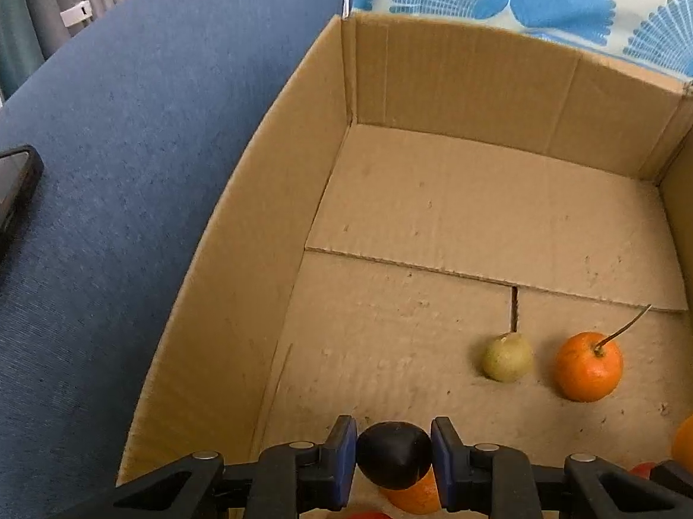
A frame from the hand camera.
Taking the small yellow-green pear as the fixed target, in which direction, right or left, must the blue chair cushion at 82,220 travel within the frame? right
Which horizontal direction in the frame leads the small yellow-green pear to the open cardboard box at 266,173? left
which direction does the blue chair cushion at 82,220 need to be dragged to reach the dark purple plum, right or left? right
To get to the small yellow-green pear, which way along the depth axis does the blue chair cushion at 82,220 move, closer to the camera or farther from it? farther
